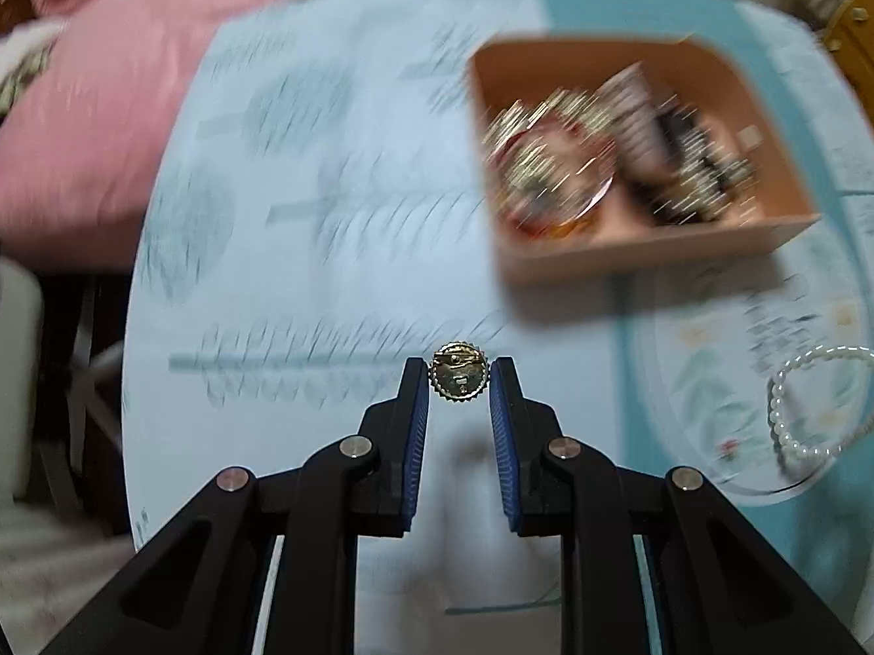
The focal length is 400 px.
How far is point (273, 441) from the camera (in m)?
0.18
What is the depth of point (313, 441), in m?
0.18
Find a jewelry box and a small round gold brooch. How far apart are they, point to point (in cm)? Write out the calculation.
Jewelry box: at (658, 252), depth: about 16.6 cm
Small round gold brooch: at (458, 380), depth: about 12.7 cm
Offset in the image plane: about 10.1 cm
Depth offset = 16.6 - 12.7 = 3.9 cm
Straight-line distance = sqrt(offset in the image plane^2 + depth offset^2) = sqrt(10.1^2 + 3.9^2) = 10.8 cm
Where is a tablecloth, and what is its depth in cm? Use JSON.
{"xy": [324, 193], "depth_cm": 22.1}
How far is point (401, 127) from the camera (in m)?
0.23
